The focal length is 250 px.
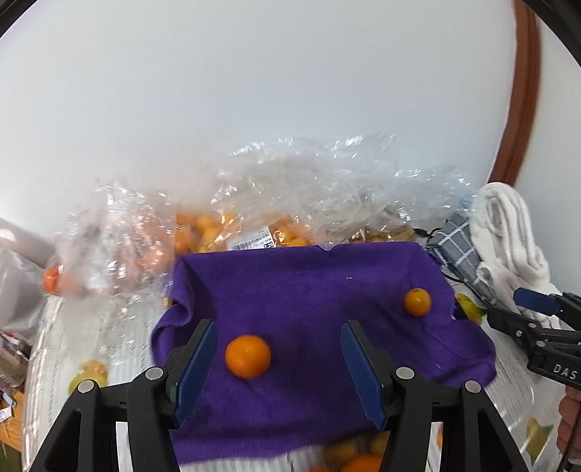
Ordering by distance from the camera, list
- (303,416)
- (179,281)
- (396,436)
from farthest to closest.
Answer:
(179,281) → (303,416) → (396,436)

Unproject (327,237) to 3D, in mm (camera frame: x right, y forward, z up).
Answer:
(48, 318, -1)

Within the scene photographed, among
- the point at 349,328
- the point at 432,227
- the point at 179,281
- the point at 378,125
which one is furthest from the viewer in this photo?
the point at 432,227

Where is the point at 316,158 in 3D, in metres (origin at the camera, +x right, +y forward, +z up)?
(0.035, 0.321, 0.105)

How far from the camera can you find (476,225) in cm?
36.0

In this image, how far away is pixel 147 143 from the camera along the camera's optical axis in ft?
0.94

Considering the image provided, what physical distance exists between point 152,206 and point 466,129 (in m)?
0.59

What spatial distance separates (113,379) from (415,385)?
260mm

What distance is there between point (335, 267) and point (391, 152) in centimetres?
17.6

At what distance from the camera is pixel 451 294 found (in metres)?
0.26

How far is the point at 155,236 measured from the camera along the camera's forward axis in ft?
0.85

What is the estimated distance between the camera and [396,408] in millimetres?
58

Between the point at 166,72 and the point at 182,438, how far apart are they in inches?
15.22

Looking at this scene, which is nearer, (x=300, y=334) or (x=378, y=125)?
(x=300, y=334)

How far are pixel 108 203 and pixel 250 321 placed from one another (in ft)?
0.71

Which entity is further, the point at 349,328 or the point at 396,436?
the point at 349,328

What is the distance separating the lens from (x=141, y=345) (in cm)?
20.7

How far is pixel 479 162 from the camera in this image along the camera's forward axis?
460mm

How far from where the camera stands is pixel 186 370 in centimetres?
7.0

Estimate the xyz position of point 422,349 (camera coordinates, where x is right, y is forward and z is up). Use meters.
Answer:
(0.151, 0.230, -0.123)

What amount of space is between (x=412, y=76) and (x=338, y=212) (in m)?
0.28

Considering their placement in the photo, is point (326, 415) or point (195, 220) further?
point (195, 220)

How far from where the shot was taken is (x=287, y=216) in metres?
0.32
